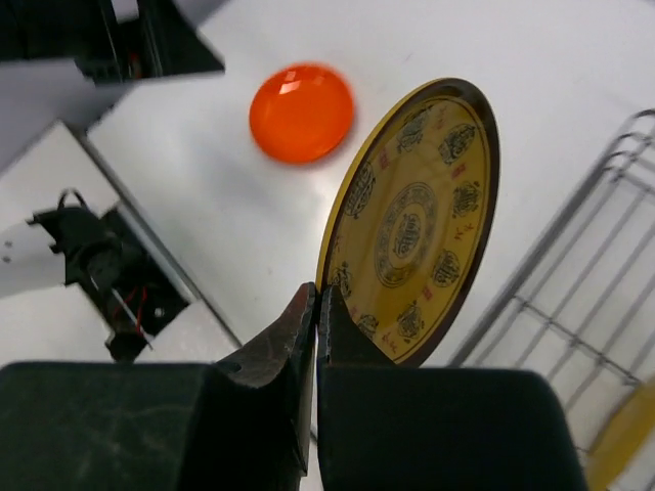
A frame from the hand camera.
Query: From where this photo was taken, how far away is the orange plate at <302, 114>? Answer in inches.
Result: 22.7
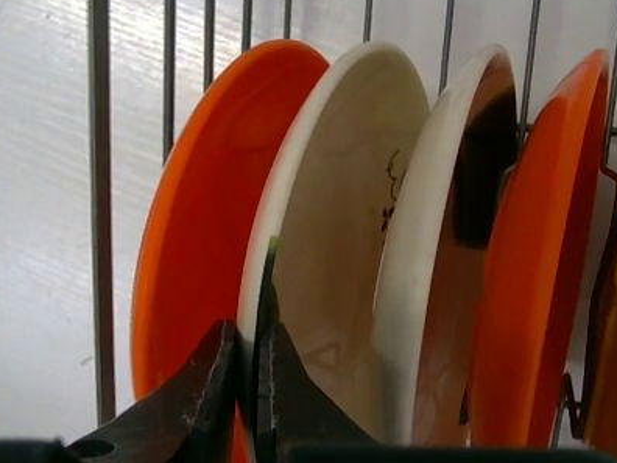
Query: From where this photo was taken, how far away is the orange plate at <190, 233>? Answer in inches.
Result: 6.2
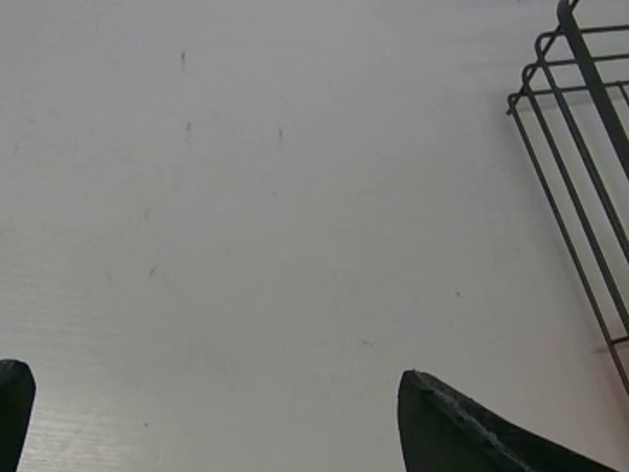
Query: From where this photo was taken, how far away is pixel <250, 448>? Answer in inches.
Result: 15.0
